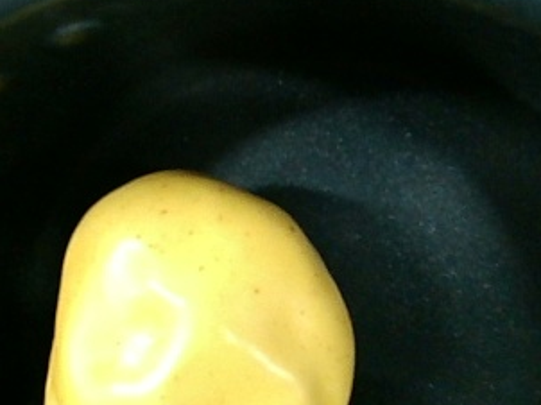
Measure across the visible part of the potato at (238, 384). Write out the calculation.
Physical size ≈ 5.6 cm
Edges: (51, 357), (349, 400)
Apparent size = √((349 − 51)² + (400 − 357)²) = 301 px
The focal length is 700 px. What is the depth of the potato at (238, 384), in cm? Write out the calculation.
Distance = focal length × physical size ÷ apparent size = 700 × 5.6 ÷ 301 = 13.0 cm
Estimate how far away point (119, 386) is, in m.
0.123
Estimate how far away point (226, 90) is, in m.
0.162
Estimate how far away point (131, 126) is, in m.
0.164
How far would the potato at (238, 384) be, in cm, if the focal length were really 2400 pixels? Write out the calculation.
Distance = focal length × physical size ÷ apparent size = 2400 × 5.6 ÷ 301 = 44.7 cm
